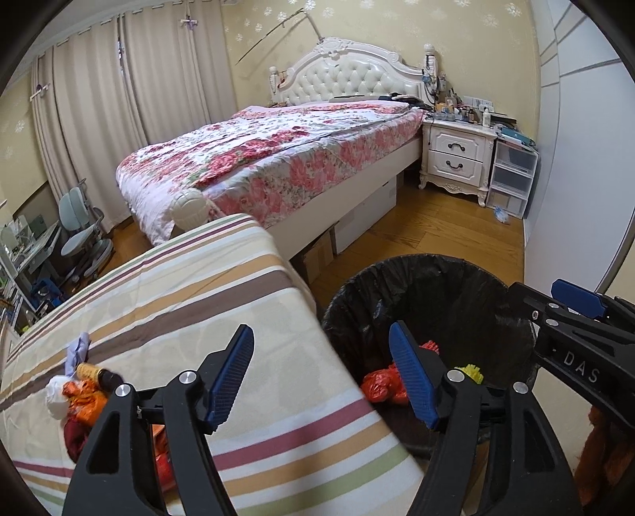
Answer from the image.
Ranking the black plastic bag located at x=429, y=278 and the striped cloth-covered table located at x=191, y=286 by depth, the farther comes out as the black plastic bag.
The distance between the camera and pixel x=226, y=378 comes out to 0.080m.
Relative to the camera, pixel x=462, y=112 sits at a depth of 1.307m.
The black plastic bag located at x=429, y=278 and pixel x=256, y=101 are 3.316m apart.
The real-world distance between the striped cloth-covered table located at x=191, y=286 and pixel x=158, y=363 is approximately 0.096m.
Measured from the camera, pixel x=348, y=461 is 0.110m away.
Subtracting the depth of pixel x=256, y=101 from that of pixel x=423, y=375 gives -2.520m.
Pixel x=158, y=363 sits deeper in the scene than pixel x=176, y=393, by 0.105m.
